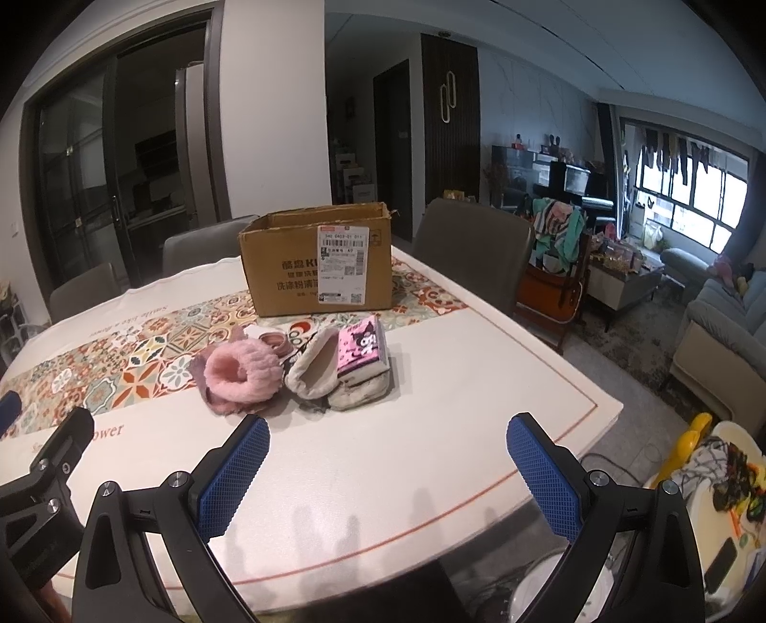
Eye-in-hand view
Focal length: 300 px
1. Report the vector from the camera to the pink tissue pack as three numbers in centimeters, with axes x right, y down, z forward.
(-2.5, 2.4, 30.6)
